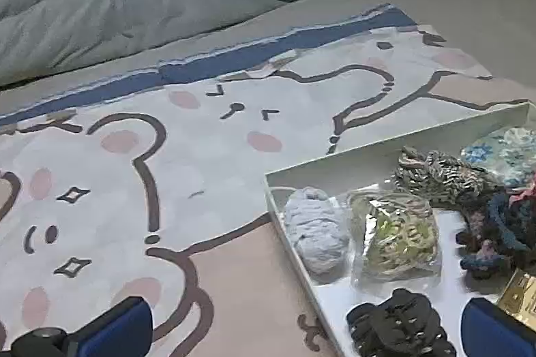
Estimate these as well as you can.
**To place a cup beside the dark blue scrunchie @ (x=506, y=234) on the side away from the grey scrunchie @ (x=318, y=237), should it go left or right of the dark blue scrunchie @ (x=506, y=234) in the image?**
Right

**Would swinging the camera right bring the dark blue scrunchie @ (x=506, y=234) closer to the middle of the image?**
Yes

